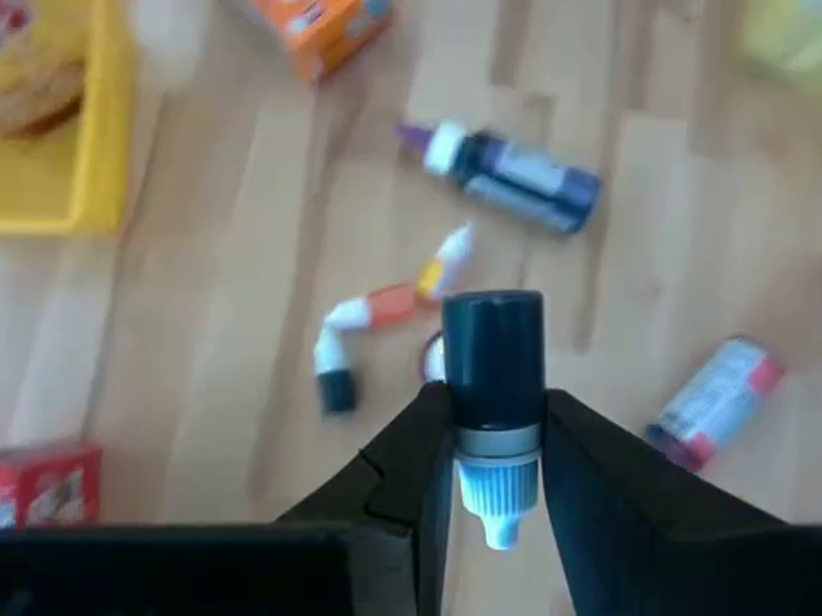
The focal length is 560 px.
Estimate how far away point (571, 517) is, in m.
0.08
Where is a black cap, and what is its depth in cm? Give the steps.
Position in the image: (495, 370)
Opposite edges: (491, 291), (499, 428)
Apparent span = √((499 − 491)² + (428 − 291)²) = 137 px
Real span ≈ 2.4 cm
Depth = focal length × real span / apparent span = 560 × 2.4 / 137 = 9.8 cm
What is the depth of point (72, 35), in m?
0.28
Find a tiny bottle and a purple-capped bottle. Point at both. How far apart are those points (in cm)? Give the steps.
Tiny bottle: at (437, 281), depth ≈ 30.7 cm
Purple-capped bottle: at (502, 171), depth ≈ 30.1 cm
Offset across the image ≈ 6.9 cm
Depth offset = 30.7 − 30.1 = 0.6 cm
Total distance = √(offset across the image² + depth offset²) = √(6.9² + 0.6²) = 6.9 cm
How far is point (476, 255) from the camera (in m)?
0.33
